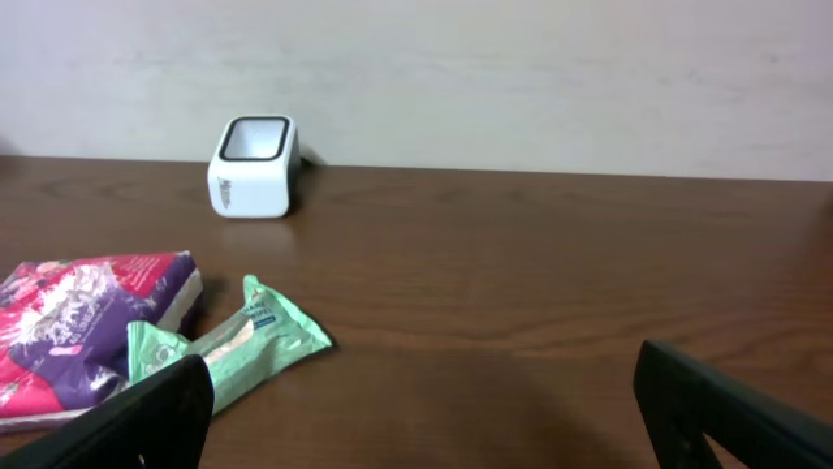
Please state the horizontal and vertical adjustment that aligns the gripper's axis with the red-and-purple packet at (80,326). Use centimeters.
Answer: 20.5 centimetres to the left, 8.8 centimetres down
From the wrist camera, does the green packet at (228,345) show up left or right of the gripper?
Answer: left
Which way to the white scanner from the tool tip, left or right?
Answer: left
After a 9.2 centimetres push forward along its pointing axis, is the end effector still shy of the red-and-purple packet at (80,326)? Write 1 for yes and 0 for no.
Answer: 1
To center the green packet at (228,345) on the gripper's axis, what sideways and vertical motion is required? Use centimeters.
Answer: 11.6 centimetres to the left, 10.3 centimetres down
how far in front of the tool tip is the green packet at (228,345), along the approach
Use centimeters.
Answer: 13.8 centimetres
